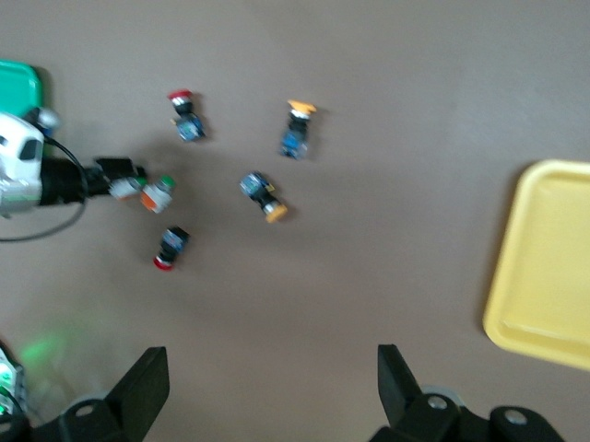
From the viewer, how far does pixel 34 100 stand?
27.12 inches

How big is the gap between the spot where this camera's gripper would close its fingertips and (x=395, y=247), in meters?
0.415

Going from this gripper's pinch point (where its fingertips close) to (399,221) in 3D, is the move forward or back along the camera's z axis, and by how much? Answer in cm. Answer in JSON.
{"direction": "forward", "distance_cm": 37.2}

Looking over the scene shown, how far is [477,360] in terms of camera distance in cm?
54.2

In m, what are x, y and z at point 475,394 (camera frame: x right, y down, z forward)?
(0.279, 0.270, 0.554)

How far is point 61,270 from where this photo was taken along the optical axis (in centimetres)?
78.1

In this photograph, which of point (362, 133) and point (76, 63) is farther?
point (76, 63)

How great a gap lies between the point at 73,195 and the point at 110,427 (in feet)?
1.726

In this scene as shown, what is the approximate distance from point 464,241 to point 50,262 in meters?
0.839

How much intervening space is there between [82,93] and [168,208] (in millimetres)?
274

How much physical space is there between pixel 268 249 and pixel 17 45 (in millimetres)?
637

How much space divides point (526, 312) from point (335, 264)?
28.4cm

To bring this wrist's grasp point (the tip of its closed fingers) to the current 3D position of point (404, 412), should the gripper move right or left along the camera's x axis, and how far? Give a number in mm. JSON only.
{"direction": "right", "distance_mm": 44}

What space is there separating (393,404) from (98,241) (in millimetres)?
752

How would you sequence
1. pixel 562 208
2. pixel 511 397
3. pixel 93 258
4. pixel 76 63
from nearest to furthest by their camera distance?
pixel 562 208 → pixel 511 397 → pixel 76 63 → pixel 93 258

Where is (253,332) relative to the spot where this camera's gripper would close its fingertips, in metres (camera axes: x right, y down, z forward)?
(-0.071, 0.144, 0.495)

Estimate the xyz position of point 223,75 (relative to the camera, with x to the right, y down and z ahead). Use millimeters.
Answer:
(-119, -239, 574)

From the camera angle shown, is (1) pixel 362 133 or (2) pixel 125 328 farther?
(2) pixel 125 328

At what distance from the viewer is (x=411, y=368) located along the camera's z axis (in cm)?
57.7

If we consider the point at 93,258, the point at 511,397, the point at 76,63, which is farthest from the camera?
the point at 93,258

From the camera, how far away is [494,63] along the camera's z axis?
0.457 m

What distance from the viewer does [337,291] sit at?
1.937 ft

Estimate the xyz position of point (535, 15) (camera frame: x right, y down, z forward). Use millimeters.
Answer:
(292, -255, 434)

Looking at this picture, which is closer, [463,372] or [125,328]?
[463,372]

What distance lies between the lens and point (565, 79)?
1.438 feet

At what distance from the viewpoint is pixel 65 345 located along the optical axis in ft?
2.718

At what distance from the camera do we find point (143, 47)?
607 mm
